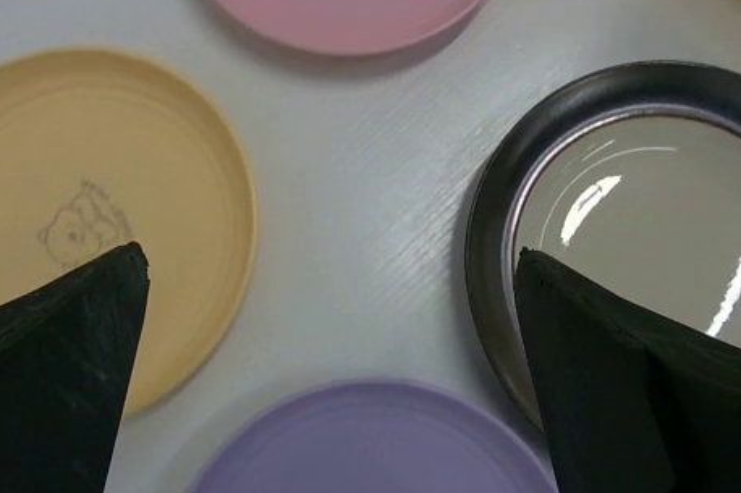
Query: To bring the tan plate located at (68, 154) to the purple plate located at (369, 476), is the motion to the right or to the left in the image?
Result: Right.
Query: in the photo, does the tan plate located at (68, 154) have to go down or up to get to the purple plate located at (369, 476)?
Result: Down.
